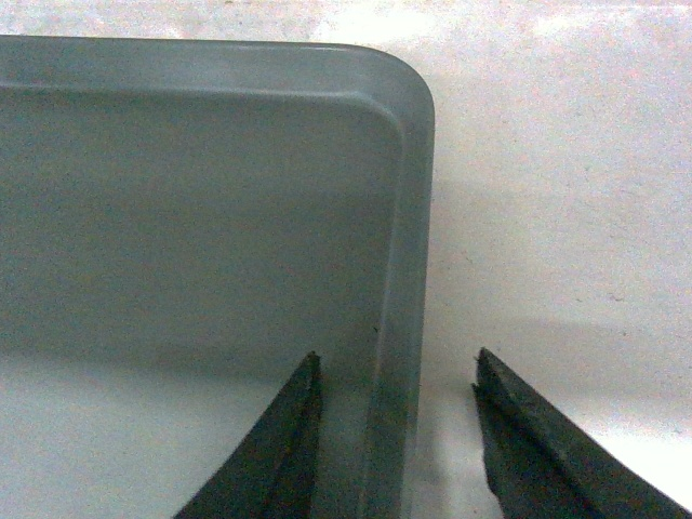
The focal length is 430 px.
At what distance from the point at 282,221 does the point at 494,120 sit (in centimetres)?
8.5

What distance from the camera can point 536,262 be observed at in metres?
0.123

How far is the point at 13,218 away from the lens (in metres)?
0.139

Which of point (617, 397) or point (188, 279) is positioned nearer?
point (617, 397)

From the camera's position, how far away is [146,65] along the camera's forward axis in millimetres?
163

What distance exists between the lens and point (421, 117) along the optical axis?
0.457 feet

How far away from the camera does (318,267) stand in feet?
0.398

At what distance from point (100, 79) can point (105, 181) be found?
5.3cm

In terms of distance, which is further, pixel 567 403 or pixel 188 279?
pixel 188 279

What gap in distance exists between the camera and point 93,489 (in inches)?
3.70

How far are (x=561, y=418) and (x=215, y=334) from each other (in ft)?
0.268

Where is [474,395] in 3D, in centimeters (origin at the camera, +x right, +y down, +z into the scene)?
(2.8, 3.0, 10.2)

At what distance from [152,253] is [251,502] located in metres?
0.089

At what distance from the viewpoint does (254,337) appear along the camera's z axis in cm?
11.1

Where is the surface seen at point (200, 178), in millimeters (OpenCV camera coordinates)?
(-51, -30, 144)

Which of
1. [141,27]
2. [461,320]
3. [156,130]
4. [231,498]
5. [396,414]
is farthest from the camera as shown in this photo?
[141,27]

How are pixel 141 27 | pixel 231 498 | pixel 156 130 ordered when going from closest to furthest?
pixel 231 498 → pixel 156 130 → pixel 141 27

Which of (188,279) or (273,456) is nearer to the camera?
(273,456)

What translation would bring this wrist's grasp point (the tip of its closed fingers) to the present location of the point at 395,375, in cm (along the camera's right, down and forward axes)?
(0.0, 0.1, -0.6)

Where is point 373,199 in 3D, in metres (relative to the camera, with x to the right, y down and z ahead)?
(0.006, -0.021, 0.133)

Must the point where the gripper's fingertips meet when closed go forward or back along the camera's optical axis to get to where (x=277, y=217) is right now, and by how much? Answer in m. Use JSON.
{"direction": "forward", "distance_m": 0.031}

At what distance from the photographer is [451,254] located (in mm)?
125

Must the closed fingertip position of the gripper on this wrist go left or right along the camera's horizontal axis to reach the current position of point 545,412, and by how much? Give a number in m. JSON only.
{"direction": "right", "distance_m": 0.025}

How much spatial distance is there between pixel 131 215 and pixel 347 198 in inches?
2.71

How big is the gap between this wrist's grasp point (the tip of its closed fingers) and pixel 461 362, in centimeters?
1.8

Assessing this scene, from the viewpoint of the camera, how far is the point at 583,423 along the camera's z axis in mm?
99

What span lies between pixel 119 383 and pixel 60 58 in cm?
13.8
